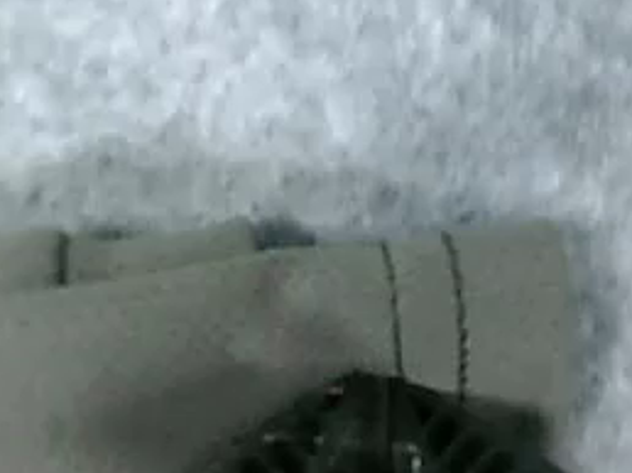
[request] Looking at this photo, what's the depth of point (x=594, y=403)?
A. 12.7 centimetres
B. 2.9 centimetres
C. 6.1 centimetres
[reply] A.
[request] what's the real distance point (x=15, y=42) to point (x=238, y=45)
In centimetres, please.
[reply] 2.4 centimetres.
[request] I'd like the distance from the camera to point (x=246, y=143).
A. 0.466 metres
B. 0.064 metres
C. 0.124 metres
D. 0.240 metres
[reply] C.
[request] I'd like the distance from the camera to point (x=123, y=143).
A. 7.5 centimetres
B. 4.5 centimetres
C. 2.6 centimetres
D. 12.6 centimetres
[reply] D.
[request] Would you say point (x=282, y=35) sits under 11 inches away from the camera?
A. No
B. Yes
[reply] B.
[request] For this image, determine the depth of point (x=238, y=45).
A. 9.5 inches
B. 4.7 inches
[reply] B.
